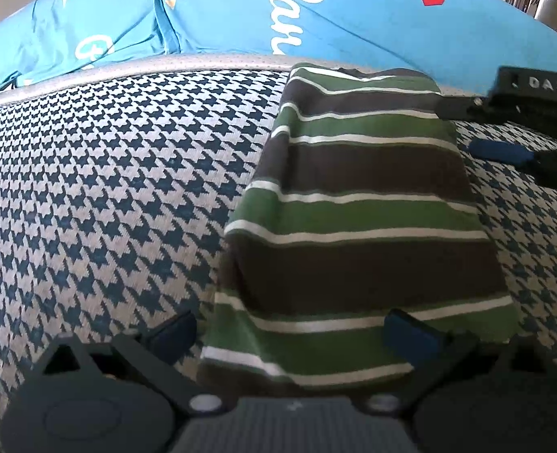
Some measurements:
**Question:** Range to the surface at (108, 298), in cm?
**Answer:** 15.7 cm.

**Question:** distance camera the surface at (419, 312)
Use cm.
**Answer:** 14.2 cm.

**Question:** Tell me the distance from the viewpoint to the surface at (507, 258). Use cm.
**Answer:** 17.6 cm.

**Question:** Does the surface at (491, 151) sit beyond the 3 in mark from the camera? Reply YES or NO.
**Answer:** YES.

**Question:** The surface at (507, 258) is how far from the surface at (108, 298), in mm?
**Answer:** 273 mm.

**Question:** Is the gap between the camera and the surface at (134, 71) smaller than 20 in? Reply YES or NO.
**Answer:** YES.

